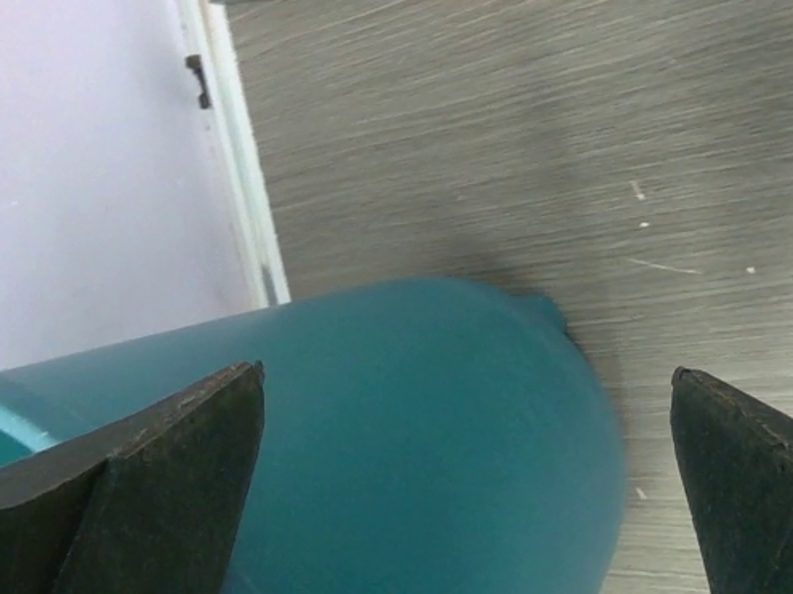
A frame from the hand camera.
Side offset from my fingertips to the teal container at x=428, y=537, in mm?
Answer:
left 12
